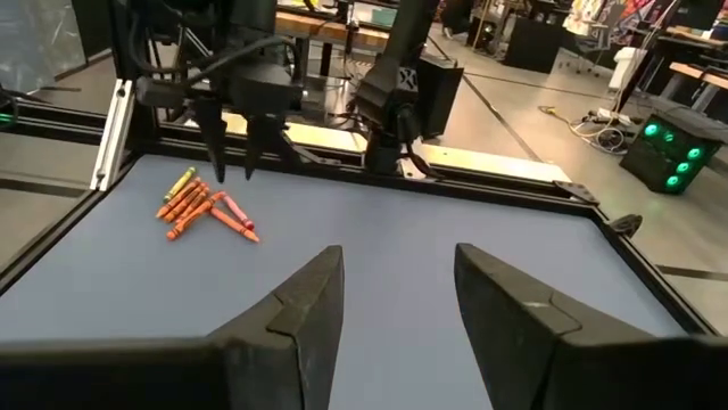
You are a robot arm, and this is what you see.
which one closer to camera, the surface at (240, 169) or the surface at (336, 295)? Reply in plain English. The surface at (336, 295) is the nearer one.
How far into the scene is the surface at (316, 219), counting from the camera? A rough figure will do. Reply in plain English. Depth: 49 centimeters.
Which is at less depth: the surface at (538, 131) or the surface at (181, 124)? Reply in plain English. I'd say the surface at (181, 124).
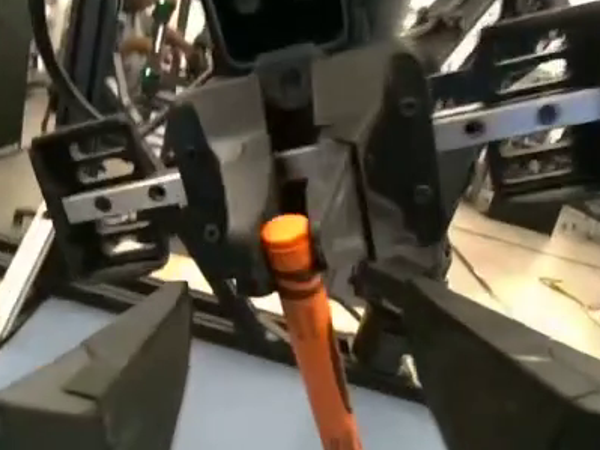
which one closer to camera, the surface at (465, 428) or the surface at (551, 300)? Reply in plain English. The surface at (465, 428) is the nearer one.
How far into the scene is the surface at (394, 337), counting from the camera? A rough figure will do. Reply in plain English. Depth: 52 centimeters.
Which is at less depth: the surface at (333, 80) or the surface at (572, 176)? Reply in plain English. I'd say the surface at (333, 80).
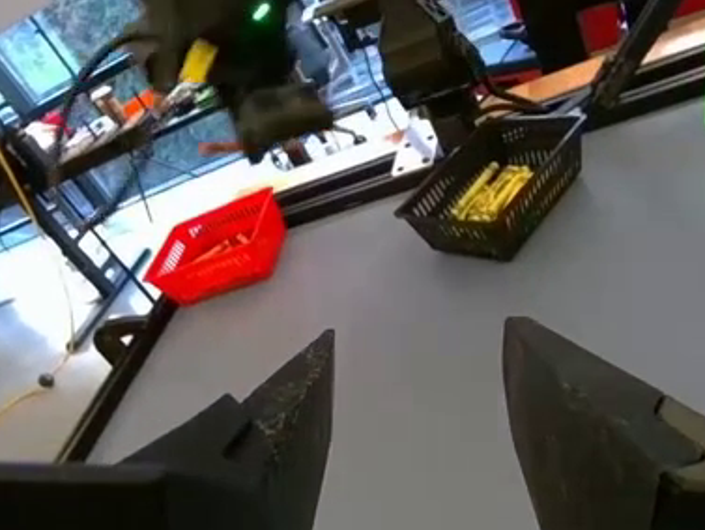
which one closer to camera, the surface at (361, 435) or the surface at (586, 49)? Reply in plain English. The surface at (361, 435) is the nearer one.
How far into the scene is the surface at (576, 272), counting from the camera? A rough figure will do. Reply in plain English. Depth: 46 centimeters.
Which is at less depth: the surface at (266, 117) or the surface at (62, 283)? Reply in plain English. I'd say the surface at (266, 117).
